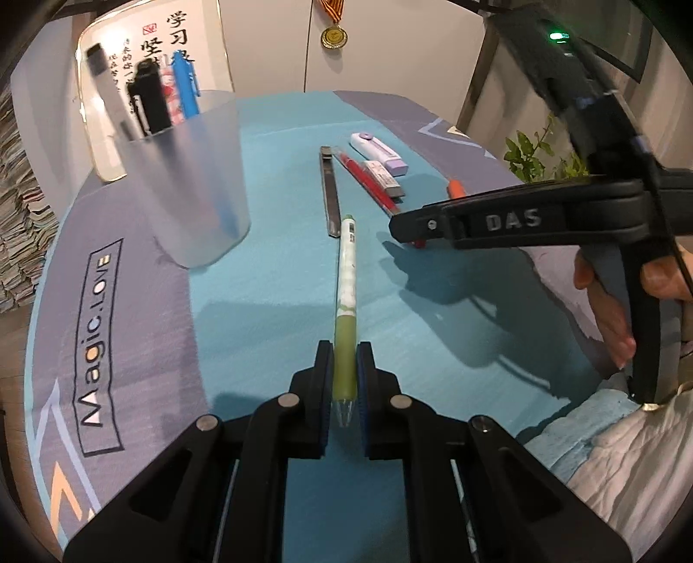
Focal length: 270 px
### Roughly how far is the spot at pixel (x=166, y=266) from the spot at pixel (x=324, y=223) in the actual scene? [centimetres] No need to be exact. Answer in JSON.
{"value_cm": 12}

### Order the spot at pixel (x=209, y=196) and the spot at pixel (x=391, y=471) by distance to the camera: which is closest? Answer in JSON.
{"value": "spot at pixel (x=391, y=471)"}

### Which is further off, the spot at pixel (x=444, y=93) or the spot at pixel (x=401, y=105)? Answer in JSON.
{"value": "spot at pixel (x=444, y=93)"}

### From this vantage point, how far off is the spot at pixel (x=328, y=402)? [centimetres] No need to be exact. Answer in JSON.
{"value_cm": 8}

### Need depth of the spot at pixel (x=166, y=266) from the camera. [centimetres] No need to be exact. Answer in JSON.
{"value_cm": 15}

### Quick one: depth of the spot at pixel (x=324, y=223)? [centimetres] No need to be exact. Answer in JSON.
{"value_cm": 19}

